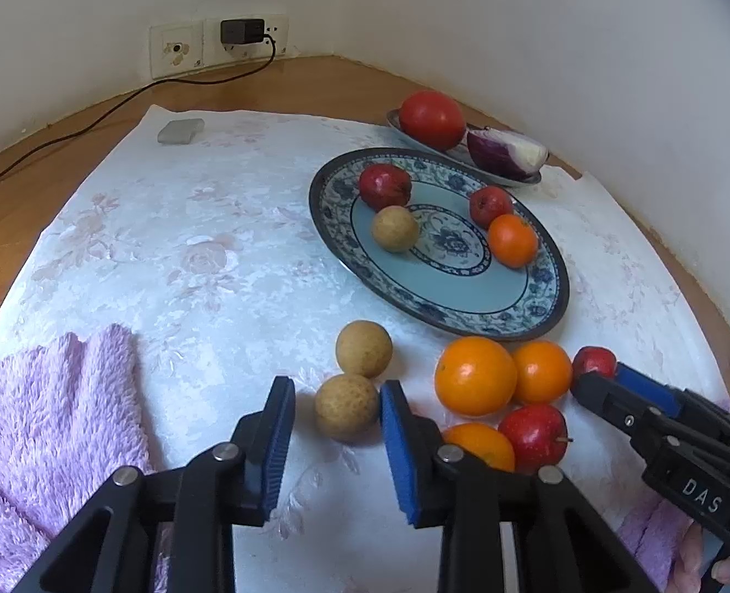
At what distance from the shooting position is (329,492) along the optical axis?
0.346 feet

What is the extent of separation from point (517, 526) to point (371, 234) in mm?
162

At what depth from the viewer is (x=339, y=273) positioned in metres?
0.173

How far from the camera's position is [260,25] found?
1.170 ft

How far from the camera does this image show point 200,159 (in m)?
0.218

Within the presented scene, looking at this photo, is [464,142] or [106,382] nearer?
[106,382]

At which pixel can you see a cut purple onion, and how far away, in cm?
[505, 153], 25.2 cm

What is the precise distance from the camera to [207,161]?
0.716 feet

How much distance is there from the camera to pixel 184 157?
21.8 cm

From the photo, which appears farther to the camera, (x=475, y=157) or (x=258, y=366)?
(x=475, y=157)

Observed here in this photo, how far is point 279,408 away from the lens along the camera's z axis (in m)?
0.096

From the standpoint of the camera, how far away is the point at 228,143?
0.241 m

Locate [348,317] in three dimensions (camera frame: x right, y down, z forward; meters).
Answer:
(-0.008, 0.010, 0.157)

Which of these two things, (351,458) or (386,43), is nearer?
(351,458)

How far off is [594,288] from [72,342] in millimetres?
341

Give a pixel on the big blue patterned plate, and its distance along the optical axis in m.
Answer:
(540,312), 0.176 m

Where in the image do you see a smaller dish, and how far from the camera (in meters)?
(507, 180), 0.266 meters

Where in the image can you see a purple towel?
(29, 433)

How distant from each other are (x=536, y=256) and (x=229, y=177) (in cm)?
22.2

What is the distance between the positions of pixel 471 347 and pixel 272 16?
620 millimetres

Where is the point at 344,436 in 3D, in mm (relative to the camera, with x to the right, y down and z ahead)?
(-6, 49, 111)

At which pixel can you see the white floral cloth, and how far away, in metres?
(194,257), 0.158 metres

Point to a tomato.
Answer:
(432, 111)
